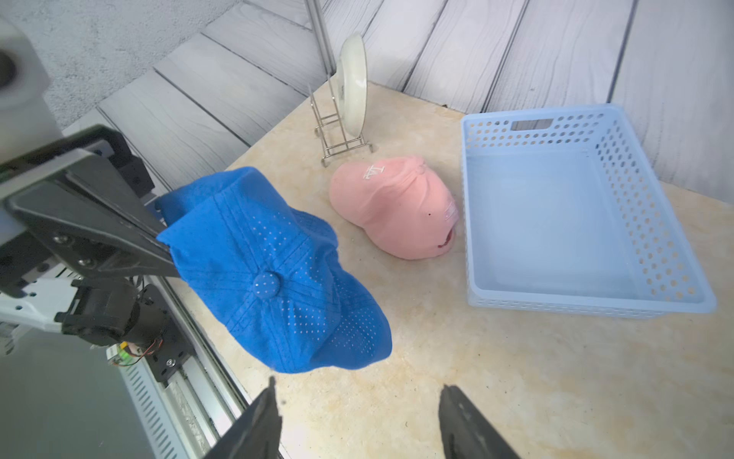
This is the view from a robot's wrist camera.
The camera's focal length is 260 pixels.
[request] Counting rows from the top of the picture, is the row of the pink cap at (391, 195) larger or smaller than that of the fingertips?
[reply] smaller
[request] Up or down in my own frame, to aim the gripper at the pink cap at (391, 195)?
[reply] down
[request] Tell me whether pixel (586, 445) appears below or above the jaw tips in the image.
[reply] below
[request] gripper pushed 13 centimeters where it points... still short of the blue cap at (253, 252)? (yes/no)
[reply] no
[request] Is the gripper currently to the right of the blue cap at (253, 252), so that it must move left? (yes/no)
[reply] yes
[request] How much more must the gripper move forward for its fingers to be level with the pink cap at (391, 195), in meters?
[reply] 0.352 meters
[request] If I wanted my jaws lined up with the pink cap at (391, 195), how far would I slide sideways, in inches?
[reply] 1.8 inches right
